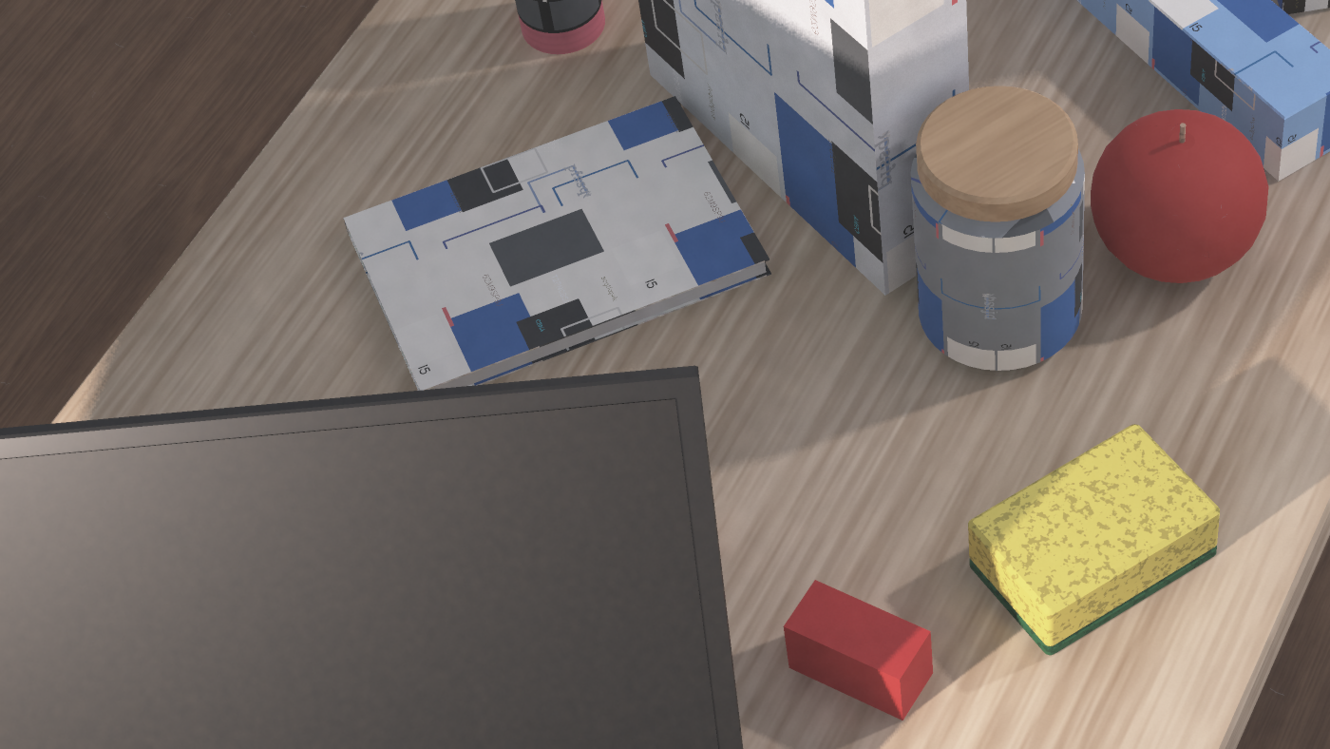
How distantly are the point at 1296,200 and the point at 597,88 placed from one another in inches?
13.59

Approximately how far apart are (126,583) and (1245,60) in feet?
1.886

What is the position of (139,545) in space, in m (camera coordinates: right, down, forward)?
(-0.196, 0.063, 1.021)

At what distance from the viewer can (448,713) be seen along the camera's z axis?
3.454 ft

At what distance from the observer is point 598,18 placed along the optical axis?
1381mm

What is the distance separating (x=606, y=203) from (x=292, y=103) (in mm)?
1058

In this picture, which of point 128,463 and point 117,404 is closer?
point 128,463

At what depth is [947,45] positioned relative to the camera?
1170 mm

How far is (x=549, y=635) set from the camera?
3.398 ft

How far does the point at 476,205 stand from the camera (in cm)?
131.1

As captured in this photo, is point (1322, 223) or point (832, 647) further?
point (1322, 223)

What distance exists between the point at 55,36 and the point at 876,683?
148.2cm

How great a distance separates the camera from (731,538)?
118.9 centimetres

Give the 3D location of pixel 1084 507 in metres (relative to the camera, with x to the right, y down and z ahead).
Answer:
(0.174, 0.055, 1.139)

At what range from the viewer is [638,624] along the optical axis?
1033 millimetres

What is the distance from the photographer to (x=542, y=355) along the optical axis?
49.63 inches

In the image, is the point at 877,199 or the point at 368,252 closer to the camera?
the point at 877,199
